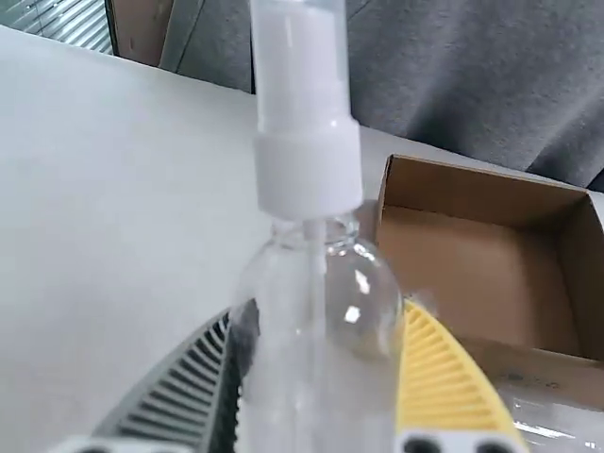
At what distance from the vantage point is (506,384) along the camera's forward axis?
10.77 inches

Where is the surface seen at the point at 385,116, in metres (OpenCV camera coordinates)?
(0.087, -0.119, 0.450)

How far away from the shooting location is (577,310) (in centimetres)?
31.7

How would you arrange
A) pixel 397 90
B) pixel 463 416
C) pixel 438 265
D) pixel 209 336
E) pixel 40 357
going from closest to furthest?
pixel 463 416, pixel 209 336, pixel 40 357, pixel 438 265, pixel 397 90

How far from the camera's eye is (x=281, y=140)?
0.09 meters

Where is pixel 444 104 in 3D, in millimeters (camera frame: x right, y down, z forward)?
(146, -128, 441)

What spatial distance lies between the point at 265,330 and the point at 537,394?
247 millimetres

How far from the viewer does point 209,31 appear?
0.44 metres

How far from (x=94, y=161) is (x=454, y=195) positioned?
0.951ft

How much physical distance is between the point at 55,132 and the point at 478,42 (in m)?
0.37

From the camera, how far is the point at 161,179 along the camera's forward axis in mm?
327

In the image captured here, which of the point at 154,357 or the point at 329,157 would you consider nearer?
the point at 329,157

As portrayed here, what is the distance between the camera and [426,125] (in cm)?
45.8

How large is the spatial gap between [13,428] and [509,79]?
1.512 ft

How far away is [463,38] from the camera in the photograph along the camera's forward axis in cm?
38.8

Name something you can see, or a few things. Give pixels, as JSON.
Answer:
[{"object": "clear bottle", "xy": [322, 301]}]

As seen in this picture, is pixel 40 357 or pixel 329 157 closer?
pixel 329 157

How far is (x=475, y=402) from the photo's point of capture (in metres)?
0.09
